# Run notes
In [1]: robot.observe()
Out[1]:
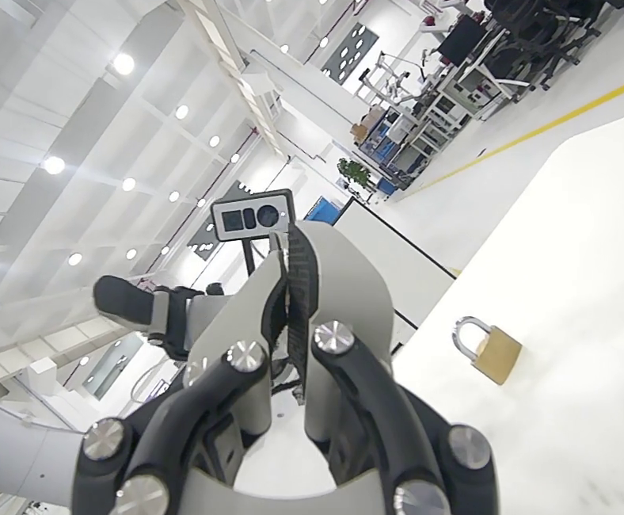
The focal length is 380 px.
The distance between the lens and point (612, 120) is 2.16 m.
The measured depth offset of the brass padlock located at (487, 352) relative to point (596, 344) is 0.07 m.
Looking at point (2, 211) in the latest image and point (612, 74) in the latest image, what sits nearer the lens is point (612, 74) in the latest image.
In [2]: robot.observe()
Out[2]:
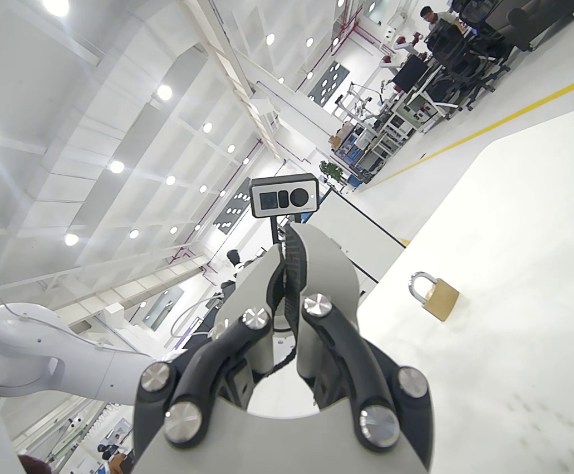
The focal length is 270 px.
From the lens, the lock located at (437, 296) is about 0.34 m away.
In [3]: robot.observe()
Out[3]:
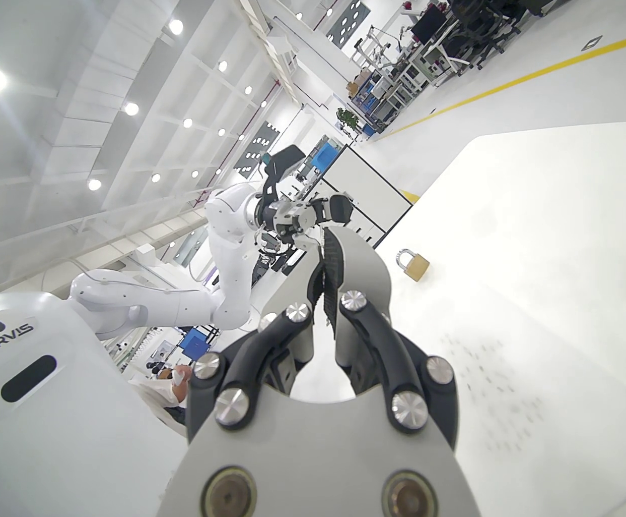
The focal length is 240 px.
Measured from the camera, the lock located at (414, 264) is 0.45 m away.
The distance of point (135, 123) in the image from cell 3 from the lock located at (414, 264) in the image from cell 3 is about 4.66 m.
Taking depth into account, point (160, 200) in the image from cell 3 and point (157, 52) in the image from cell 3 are 3.10 m apart.
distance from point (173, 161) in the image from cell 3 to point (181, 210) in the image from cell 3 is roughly 1.62 m
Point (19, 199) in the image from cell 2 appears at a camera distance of 2.92 m.
